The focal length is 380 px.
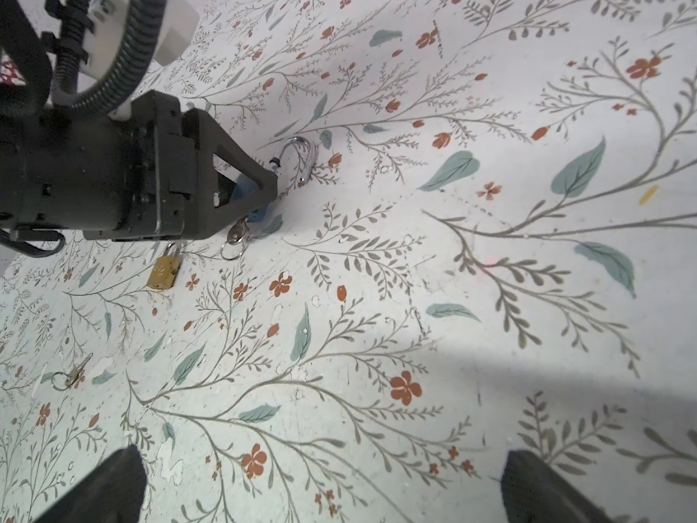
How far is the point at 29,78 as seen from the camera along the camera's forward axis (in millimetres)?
126

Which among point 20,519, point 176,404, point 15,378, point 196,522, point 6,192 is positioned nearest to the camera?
point 6,192

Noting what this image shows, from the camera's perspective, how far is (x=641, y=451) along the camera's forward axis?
0.422 feet

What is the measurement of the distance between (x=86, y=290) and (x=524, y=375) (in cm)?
40.8

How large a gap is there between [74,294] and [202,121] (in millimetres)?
303

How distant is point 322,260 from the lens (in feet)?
0.765

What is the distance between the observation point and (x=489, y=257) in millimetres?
183

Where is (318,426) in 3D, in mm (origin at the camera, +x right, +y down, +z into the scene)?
(-15, 76, 185)

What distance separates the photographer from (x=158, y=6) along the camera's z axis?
0.340 feet

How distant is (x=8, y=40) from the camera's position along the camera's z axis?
0.116 meters

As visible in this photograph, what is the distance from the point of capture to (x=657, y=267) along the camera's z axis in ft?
0.491

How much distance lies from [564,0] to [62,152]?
0.287 m

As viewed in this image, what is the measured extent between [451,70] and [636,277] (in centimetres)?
16.7

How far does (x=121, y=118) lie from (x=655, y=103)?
257 mm

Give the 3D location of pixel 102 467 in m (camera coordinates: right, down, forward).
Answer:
(-0.055, 0.043, 0.081)

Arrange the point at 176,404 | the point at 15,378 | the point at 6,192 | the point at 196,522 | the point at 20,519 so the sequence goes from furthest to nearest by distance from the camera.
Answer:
1. the point at 15,378
2. the point at 20,519
3. the point at 176,404
4. the point at 196,522
5. the point at 6,192

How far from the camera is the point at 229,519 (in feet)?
0.609

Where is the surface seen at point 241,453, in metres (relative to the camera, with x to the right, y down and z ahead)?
(-0.058, 0.096, 0.199)

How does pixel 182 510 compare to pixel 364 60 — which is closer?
pixel 182 510

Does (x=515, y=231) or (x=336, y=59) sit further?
(x=336, y=59)

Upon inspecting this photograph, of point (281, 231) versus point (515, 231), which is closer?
point (515, 231)

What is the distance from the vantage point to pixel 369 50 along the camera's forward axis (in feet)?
1.032

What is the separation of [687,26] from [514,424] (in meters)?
0.194
